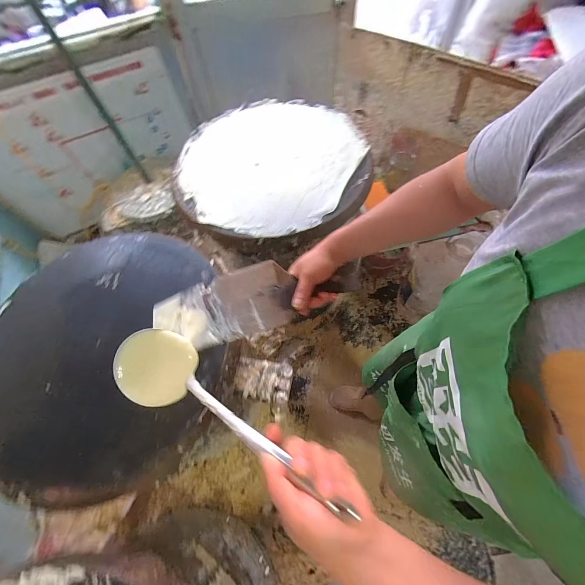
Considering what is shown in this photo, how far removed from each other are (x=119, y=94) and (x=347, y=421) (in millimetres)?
1797

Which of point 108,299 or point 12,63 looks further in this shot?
point 12,63

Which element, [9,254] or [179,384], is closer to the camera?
[179,384]

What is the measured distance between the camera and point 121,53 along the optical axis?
3.864 ft

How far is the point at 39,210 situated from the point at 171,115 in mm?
899

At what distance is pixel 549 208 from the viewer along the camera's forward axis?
196mm

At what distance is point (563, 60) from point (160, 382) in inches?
92.04

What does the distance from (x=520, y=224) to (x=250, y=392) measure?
1.998 ft

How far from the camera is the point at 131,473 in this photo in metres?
0.562

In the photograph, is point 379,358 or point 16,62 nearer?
point 379,358

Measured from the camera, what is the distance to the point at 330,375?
1.401 m

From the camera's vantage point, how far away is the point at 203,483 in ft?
3.695

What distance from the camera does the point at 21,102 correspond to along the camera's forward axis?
3.871ft

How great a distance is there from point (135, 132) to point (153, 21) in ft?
1.619

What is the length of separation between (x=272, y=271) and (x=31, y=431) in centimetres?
67.2

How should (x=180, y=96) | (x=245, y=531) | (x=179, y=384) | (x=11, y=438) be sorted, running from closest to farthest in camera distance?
(x=179, y=384), (x=11, y=438), (x=245, y=531), (x=180, y=96)

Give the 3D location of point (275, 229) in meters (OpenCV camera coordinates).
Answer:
(-0.047, -0.177, 0.816)

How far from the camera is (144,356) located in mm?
425

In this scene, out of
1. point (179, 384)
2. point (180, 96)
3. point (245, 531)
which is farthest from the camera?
point (180, 96)

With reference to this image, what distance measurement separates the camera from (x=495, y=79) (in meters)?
0.803

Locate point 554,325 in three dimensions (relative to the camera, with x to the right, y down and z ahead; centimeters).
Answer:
(17.7, 2.2, 19.5)

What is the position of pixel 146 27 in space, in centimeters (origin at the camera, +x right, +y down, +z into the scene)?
(-56.6, -102.7, 112.2)

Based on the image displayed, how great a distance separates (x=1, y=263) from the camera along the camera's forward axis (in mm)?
1418
